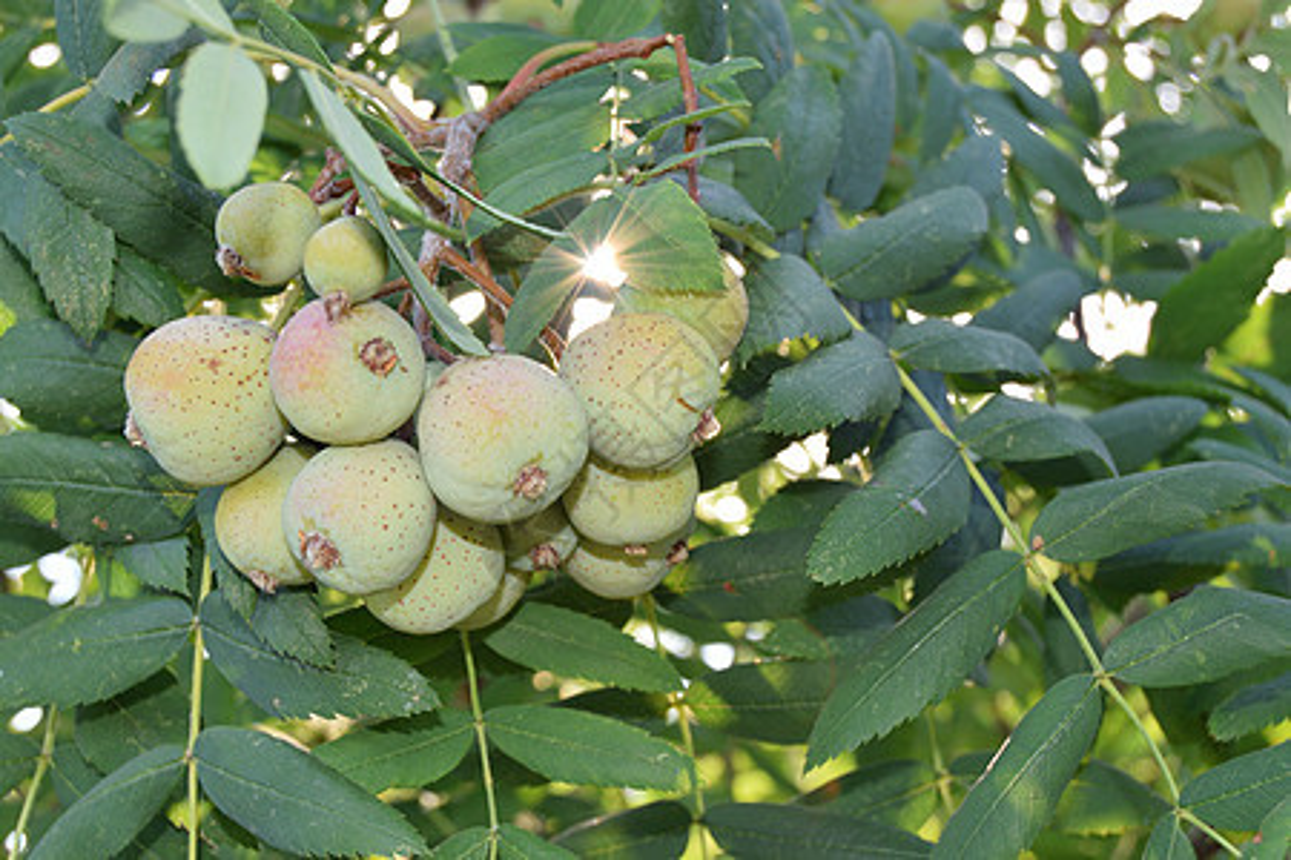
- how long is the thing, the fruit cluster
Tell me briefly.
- I make the fruit cluster about 8.7 cm.
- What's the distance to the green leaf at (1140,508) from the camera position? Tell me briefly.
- 33.4 cm from the camera.
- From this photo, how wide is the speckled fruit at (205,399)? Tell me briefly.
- About 2.5 cm across.
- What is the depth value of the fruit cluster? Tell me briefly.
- The camera is 29.8 cm from the fruit cluster.
